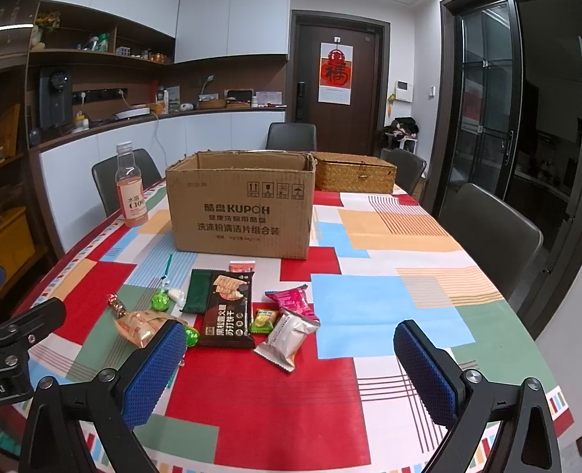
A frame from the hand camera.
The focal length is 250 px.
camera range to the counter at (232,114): 77.8in
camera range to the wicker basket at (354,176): 28.7in
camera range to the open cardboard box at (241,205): 14.7in
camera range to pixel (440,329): 11.2in
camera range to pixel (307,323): 10.0in
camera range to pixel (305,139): 72.4in
